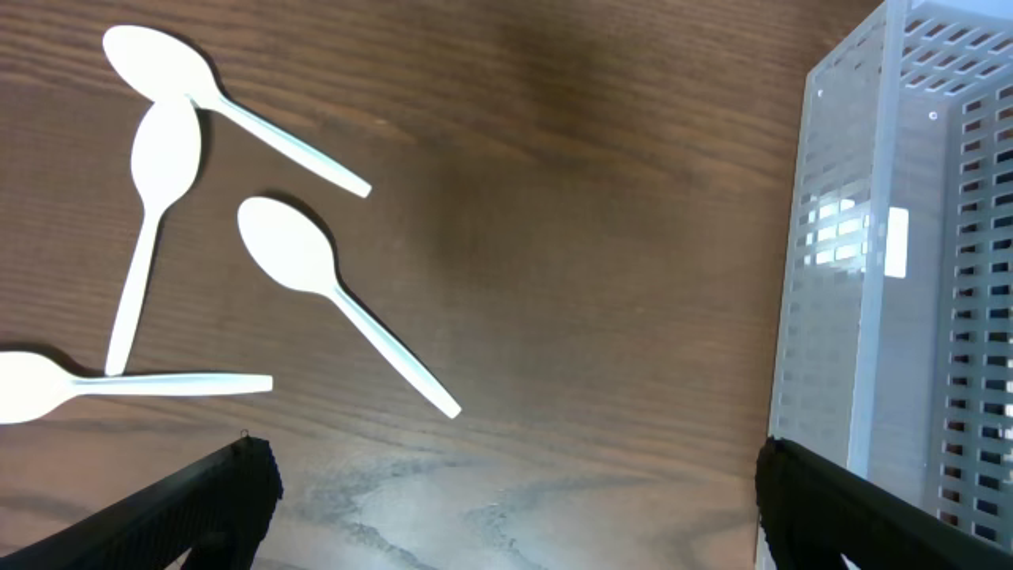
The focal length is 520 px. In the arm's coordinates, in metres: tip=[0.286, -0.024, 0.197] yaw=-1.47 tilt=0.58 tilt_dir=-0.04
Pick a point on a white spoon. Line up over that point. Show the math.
White spoon: at (287, 243)
Where the gripper would land: (475, 385)
Offset right in the image ~ -0.110 m
Offset up in the image ~ 0.081 m
Image right, in the arm's axes = (cos(yaw), sin(yaw)) = (cos(-1.47), sin(-1.47)) = (0.101, -0.995)
Image up, in the arm's axes = (-sin(yaw), cos(yaw)) = (0.995, 0.101)
Move = offset right * image right + offset up * image up = -0.110 * (0.101, -0.995) + 0.081 * (0.995, 0.101) = (0.069, 0.118) m
Goal = tip + move = (0.286, -0.024) + (0.069, 0.118) = (0.355, 0.094) m
Distance to move = sqrt(0.069**2 + 0.118**2) = 0.137 m
Already lined up (within 0.02 m)? 0.137 >= 0.02, so no
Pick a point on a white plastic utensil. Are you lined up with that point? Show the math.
White plastic utensil: at (40, 385)
Where the gripper would land: (475, 385)
Offset right in the image ~ -0.238 m
Offset up in the image ~ -0.002 m
Image right, in the arm's axes = (cos(yaw), sin(yaw)) = (cos(-1.47), sin(-1.47)) = (0.101, -0.995)
Image up, in the arm's axes = (-sin(yaw), cos(yaw)) = (0.995, 0.101)
Move = offset right * image right + offset up * image up = -0.238 * (0.101, -0.995) + (-0.002) * (0.995, 0.101) = (-0.026, 0.237) m
Goal = tip + move = (0.286, -0.024) + (-0.026, 0.237) = (0.260, 0.213) m
Distance to move = sqrt((-0.026)**2 + 0.237**2) = 0.238 m
Lined up (within 0.02 m)? 0.238 >= 0.02, so no
